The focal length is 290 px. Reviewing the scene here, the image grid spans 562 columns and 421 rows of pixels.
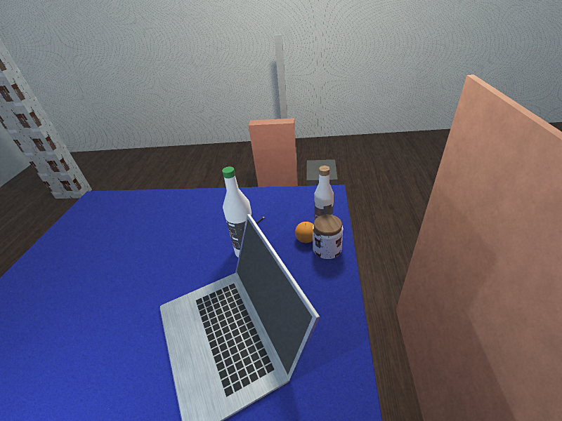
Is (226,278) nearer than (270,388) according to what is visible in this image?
No

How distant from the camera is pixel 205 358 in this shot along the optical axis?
2.184 ft

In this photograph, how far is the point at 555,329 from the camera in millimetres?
575

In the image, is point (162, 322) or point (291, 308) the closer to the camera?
point (291, 308)

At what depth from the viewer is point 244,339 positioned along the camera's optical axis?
69.2cm

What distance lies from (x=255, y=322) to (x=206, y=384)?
0.17 meters

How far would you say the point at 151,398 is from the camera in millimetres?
621

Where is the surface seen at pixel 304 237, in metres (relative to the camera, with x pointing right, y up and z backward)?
(0.073, -0.083, -0.897)

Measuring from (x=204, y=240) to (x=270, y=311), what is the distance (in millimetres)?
418

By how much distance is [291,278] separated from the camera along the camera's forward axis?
0.58 meters

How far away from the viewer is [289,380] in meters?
0.61

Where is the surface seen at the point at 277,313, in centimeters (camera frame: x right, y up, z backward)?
(-0.7, -22.7, -63.7)

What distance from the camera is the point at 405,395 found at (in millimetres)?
1374

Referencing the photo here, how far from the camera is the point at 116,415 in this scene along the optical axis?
0.60 metres

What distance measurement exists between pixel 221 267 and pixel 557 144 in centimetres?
84.2

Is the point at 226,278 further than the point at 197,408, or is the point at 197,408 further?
the point at 226,278

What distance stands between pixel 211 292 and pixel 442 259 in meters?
0.84

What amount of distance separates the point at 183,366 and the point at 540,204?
2.780ft

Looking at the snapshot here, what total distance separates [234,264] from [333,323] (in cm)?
34.4

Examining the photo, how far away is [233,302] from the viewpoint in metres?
0.77

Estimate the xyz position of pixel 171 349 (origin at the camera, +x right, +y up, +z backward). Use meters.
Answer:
(-0.258, -0.330, -0.688)
